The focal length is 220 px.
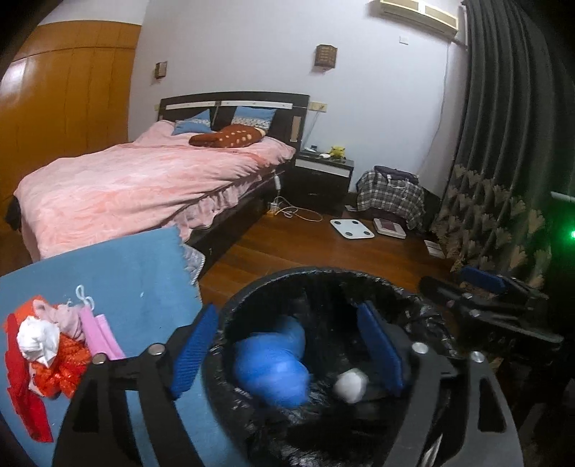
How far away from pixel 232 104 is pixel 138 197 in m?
1.824

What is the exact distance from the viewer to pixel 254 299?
31.1 centimetres

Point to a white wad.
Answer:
(38, 340)

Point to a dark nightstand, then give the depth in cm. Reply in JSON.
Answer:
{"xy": [323, 180], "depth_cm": 174.4}

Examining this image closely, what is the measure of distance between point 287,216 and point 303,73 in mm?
1433

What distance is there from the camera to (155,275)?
1.074ft

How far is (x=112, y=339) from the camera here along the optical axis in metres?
0.177

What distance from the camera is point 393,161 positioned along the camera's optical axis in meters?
1.809

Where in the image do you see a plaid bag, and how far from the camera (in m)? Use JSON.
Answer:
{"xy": [392, 194], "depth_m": 1.735}

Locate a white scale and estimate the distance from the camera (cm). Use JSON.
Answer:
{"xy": [352, 228], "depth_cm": 170.8}

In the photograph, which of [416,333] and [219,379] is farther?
[416,333]

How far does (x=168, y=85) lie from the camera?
1962 millimetres

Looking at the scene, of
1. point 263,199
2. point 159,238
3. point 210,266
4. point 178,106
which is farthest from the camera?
point 178,106

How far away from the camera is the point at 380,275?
1.248 metres

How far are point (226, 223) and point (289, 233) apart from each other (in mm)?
526

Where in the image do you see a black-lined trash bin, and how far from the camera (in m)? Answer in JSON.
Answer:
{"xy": [323, 277], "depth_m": 0.375}

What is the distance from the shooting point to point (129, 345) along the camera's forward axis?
21.0cm

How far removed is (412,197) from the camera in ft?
5.600

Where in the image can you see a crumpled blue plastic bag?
(273, 366)

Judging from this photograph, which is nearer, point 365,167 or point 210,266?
point 210,266

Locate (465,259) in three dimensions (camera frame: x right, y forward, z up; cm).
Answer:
(118.7, 111.3, -9.5)

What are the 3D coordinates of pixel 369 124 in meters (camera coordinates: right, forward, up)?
(0.760, 1.725, 1.120)

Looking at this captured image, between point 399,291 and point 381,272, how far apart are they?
100.9 cm
